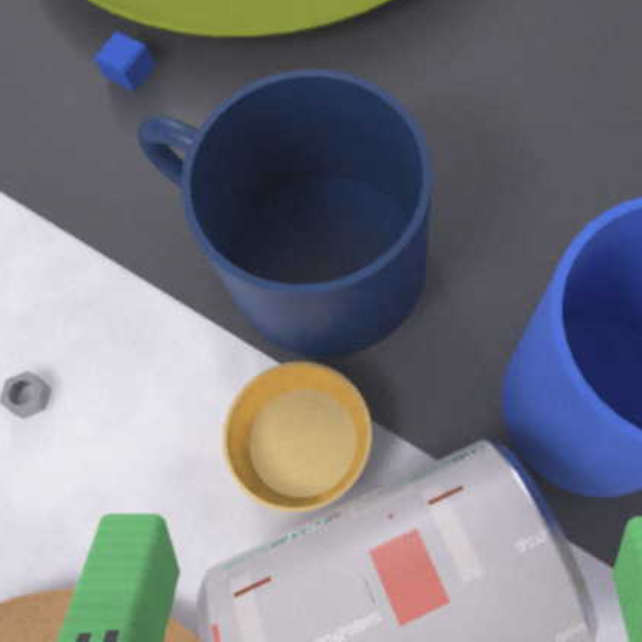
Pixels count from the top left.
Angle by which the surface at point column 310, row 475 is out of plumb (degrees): 90
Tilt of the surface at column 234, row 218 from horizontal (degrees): 90
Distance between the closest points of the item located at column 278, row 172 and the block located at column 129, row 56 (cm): 6.1
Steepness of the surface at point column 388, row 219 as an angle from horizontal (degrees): 0
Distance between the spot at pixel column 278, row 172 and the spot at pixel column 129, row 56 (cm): 9.6
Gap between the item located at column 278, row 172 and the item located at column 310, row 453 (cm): 0.7
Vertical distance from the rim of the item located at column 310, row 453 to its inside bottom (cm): 1.8
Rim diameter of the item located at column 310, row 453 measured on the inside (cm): 5.3
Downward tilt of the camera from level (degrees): 72
